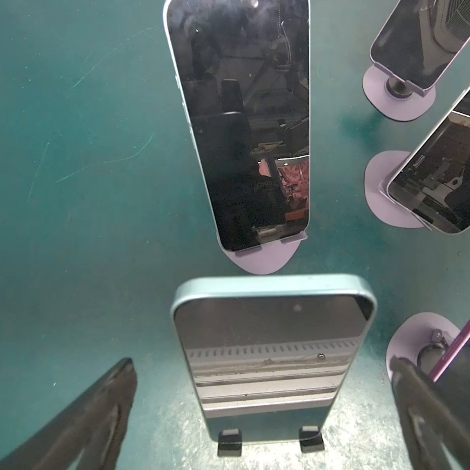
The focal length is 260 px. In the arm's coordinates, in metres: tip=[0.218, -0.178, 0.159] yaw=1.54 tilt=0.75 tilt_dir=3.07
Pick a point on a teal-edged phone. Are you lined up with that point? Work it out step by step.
Teal-edged phone: pixel (272, 354)
Where the gripper would land, going straight down: (257, 369)
Gap right in the picture ~ 0.006 m
Gap up in the picture ~ 0.006 m
Picture right, in the arm's axes = (cos(yaw), sin(yaw)) = (cos(1.54), sin(1.54)) = (0.031, 1.000)
Picture up, in the arm's axes = (-sin(yaw), cos(yaw)) = (-1.000, 0.031)
Move = gap right * picture right + gap up * picture up = 0.006 * (0.031, 1.000) + 0.006 * (-1.000, 0.031) = (-0.006, 0.006) m
New position = tip + move = (0.218, -0.178) + (-0.006, 0.006) = (0.212, -0.172) m
Distance to move = sqrt((-0.006)**2 + 0.006**2) = 0.008 m
Lined up (within 0.02 m)? 0.008 < 0.02, so yes
